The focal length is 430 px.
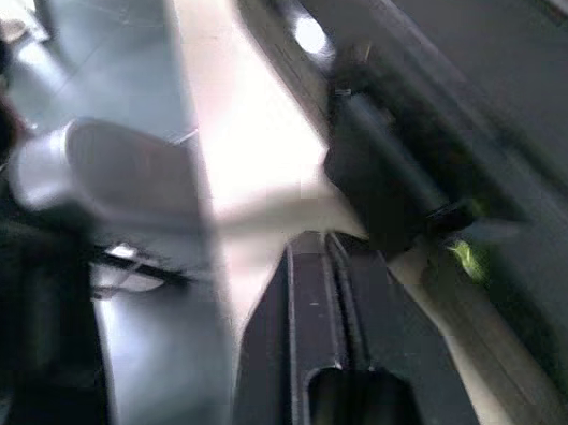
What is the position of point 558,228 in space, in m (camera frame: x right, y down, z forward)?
(0.048, 0.003, 0.077)

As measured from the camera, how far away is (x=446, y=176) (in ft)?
0.276

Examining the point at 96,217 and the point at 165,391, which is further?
the point at 165,391

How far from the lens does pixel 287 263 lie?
75mm

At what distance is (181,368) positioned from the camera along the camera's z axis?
2.604 feet

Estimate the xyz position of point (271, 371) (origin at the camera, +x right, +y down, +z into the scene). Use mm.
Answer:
(-2, 22, 59)

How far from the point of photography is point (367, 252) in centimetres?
7.7

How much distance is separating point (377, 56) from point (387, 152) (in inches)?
0.86

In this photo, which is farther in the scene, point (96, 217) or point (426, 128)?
point (96, 217)

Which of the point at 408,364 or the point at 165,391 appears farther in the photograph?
the point at 165,391

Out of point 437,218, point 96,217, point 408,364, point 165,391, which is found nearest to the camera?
point 408,364

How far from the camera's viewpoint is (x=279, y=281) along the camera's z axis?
0.073 metres

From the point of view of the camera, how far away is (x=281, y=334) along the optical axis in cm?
6.5

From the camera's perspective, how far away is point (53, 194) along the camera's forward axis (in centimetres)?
29.3

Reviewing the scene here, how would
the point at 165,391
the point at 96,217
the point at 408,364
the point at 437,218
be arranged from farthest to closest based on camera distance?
the point at 165,391 > the point at 96,217 > the point at 437,218 > the point at 408,364

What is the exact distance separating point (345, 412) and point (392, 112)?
0.059 m

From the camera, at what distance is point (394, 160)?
3.46 inches

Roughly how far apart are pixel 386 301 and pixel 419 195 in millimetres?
26

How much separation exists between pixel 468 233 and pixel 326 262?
0.028 m

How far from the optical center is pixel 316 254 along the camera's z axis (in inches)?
3.03

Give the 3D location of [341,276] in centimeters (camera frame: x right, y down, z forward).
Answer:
(1.0, 1.1, 7.3)
